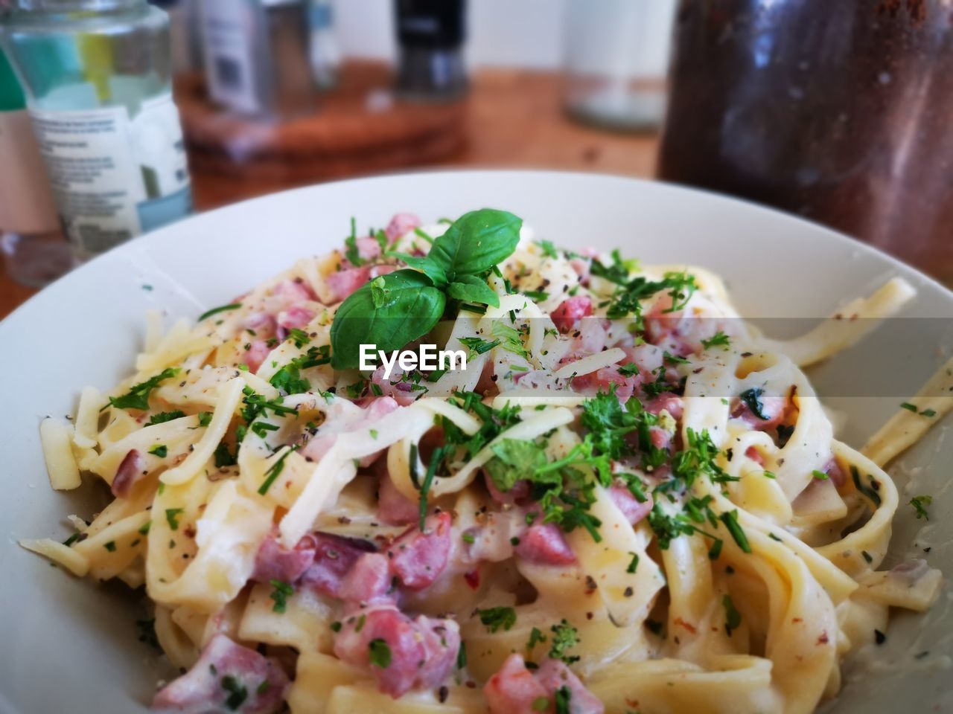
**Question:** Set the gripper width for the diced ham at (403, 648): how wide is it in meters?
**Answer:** Maybe 0.015 metres.

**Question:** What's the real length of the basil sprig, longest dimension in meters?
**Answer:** It's 0.050 metres long.

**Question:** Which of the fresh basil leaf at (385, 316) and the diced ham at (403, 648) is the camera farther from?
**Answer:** The fresh basil leaf is the farther one.

